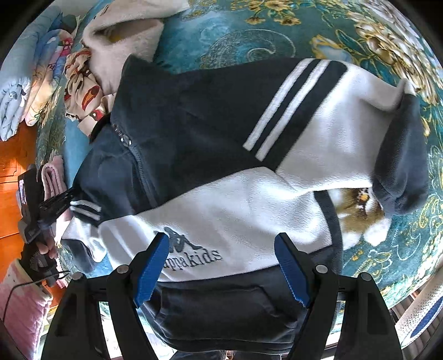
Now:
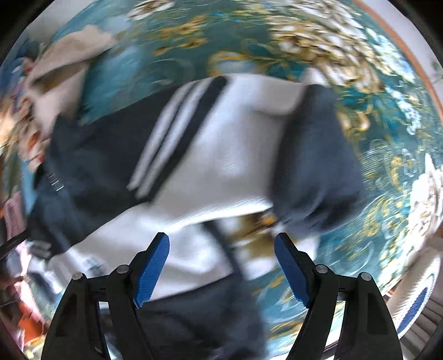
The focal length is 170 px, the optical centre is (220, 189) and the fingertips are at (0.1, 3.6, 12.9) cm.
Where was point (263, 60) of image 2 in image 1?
[356, 54]
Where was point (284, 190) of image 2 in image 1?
[389, 173]
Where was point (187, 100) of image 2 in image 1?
[309, 75]
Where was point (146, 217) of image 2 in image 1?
[264, 179]
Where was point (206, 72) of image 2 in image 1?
[311, 52]
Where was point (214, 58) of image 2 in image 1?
[315, 40]
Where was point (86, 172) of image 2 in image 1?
[179, 127]
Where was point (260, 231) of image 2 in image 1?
[357, 206]
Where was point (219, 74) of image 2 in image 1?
[325, 57]
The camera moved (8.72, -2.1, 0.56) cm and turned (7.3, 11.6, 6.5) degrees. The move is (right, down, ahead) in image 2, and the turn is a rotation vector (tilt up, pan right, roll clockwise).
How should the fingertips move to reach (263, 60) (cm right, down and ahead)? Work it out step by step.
In image 1: (356, 54)
Lens distortion: too large to triangulate
Estimated depth ≈ 17.9 cm
Right of the camera ≈ 6.0 cm
Down from the camera ≈ -17.9 cm
Offset = (right, down, depth) − fingertips = (6.0, -17.9, 17.9) − (0.1, 3.6, 12.9) = (5.9, -21.5, 5.0) cm
Between the fingers? no
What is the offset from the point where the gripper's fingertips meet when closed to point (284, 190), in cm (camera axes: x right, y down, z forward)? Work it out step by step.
In image 1: (389, 173)
Lens distortion: too large to triangulate
Estimated depth ≈ 15.2 cm
Right of the camera ≈ 6.0 cm
Down from the camera ≈ 0.1 cm
Offset = (right, down, depth) − fingertips = (6.0, 0.1, 15.2) − (0.1, 3.6, 12.9) = (5.9, -3.5, 2.3) cm
Between the fingers? no
